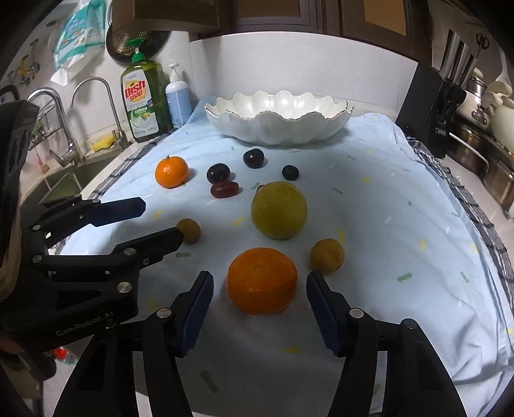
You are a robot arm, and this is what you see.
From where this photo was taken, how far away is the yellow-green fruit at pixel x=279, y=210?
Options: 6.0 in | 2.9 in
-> 6.0 in
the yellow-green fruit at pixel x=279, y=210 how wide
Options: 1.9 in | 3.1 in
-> 1.9 in
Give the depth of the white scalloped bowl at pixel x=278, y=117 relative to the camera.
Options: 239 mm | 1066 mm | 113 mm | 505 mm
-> 239 mm
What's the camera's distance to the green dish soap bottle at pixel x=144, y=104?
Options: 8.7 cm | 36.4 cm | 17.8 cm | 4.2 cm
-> 36.4 cm
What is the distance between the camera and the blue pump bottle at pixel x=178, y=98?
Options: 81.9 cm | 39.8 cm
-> 39.8 cm
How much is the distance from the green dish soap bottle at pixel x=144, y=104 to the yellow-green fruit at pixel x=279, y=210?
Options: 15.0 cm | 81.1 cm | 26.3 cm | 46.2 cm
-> 46.2 cm
